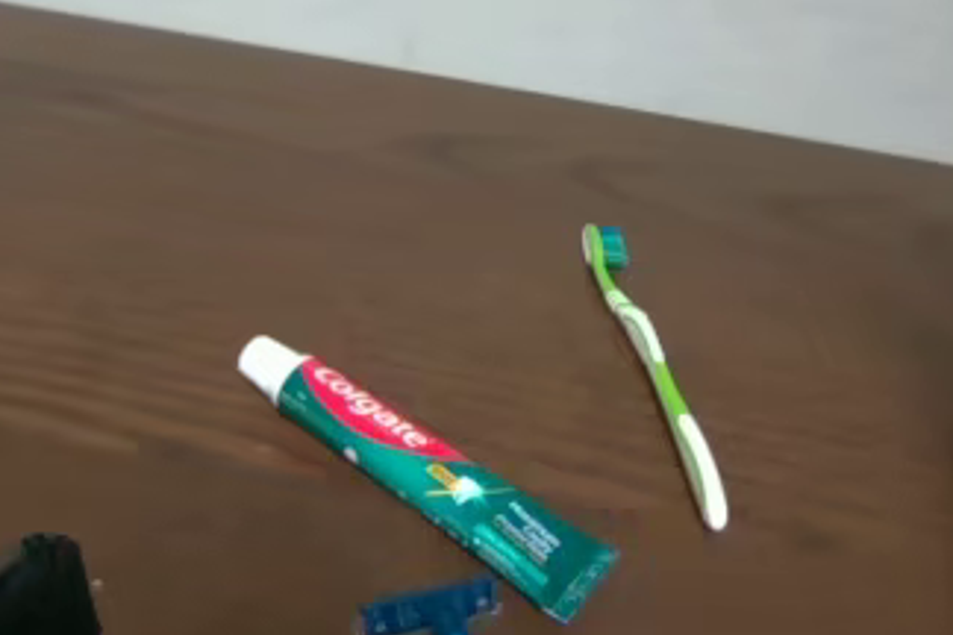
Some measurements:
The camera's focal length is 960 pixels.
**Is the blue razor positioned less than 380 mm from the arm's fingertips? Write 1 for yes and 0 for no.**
1

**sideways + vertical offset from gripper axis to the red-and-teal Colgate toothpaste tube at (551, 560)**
right: 9 mm, down: 144 mm

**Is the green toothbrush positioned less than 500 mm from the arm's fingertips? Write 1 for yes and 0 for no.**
1

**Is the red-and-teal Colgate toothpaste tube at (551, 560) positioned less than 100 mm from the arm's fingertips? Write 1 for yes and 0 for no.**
0

